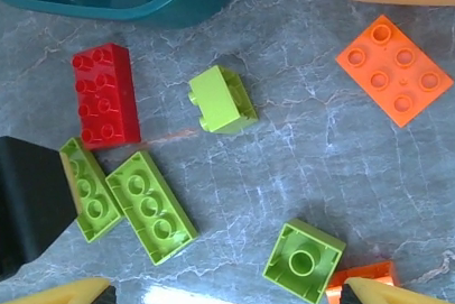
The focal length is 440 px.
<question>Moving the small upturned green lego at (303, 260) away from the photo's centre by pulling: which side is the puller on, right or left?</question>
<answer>right</answer>
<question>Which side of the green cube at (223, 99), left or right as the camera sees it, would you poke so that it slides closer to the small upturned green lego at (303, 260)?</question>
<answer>left</answer>
